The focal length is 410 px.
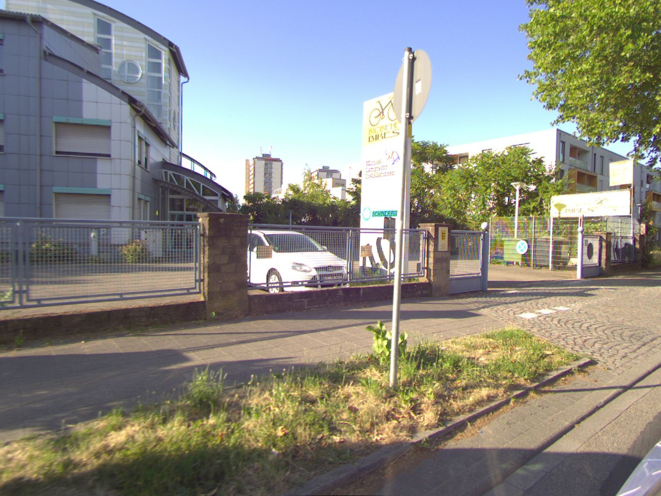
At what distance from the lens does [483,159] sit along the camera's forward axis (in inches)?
999

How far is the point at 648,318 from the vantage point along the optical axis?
7492 mm

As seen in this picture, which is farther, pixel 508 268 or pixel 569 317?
pixel 508 268

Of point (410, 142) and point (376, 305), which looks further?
point (376, 305)

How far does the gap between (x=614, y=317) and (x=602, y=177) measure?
53.6 m

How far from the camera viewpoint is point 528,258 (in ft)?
61.2

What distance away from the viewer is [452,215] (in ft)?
91.5

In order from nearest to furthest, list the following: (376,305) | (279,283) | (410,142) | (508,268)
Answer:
(410,142) < (279,283) < (376,305) < (508,268)

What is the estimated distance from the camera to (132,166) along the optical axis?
805 inches

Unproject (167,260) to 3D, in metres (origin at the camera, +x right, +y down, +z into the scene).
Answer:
(-2.31, 0.17, 5.91)

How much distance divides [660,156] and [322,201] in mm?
33208

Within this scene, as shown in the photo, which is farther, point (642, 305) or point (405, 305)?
point (642, 305)

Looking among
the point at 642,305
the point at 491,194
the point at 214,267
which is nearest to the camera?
the point at 214,267

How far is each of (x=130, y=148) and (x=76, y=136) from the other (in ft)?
7.59

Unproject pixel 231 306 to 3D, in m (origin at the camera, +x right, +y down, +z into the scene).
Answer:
(-1.51, 0.86, 6.29)

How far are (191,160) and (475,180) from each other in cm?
5833

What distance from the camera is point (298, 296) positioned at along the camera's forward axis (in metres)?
7.06

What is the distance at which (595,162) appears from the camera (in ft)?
165

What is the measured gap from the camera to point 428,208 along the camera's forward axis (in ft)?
102

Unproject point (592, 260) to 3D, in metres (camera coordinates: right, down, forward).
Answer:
(9.53, 0.44, 14.68)

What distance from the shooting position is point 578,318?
7.14 metres

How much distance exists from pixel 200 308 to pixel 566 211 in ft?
67.0

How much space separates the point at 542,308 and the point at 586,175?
47.1 m
